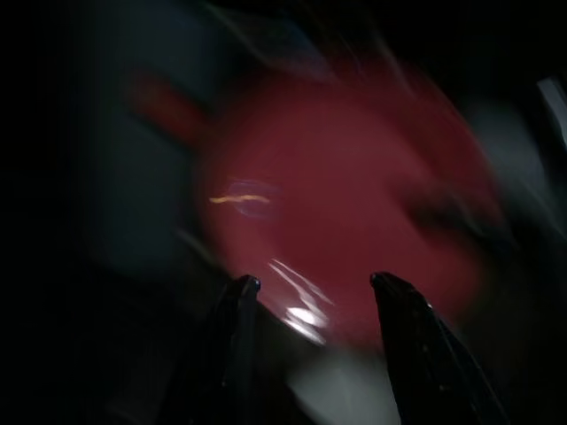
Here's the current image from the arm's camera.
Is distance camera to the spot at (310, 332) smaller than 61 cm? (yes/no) Yes.
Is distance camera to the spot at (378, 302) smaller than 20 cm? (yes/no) Yes.
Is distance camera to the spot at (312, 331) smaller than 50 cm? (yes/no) Yes.
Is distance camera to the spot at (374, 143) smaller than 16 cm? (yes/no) No.
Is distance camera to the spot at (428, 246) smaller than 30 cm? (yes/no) Yes.
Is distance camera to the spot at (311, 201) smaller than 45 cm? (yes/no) Yes.
